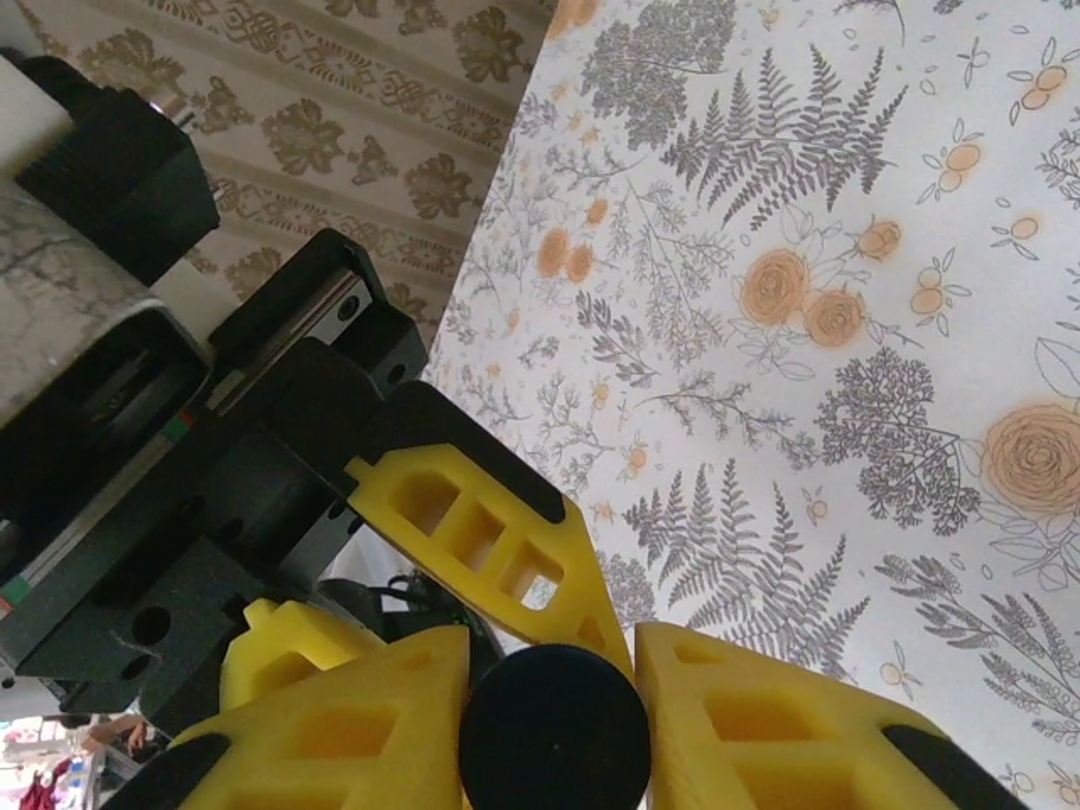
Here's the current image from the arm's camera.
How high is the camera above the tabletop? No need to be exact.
28 centimeters
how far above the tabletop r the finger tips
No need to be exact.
23 centimeters
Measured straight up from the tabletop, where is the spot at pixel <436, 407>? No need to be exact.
23 centimeters
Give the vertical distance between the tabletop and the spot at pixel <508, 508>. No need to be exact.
22 centimeters
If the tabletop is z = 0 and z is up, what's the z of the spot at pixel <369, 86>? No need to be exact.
11 centimeters
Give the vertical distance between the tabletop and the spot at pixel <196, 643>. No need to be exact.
26 centimeters
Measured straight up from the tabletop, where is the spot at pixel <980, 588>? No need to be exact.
0 centimeters
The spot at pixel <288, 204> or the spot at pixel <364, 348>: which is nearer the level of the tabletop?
the spot at pixel <288, 204>
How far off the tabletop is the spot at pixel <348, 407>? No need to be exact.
24 centimeters
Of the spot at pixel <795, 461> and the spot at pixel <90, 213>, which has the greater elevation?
the spot at pixel <90, 213>
